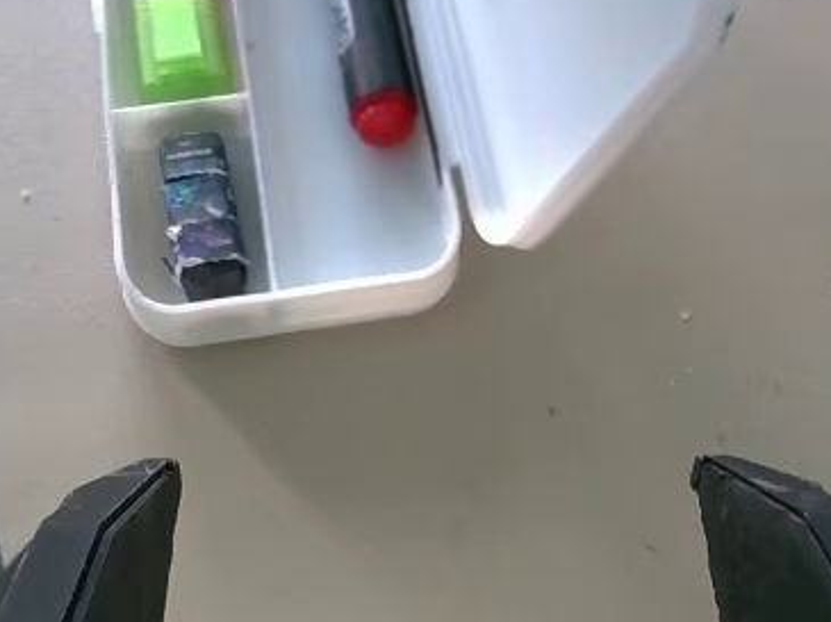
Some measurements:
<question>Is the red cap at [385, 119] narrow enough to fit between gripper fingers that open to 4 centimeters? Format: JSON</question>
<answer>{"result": true}</answer>
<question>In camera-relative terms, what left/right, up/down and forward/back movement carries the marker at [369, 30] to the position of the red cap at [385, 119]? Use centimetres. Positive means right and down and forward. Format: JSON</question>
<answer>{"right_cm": 0.4, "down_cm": 2.5, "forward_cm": -0.1}</answer>
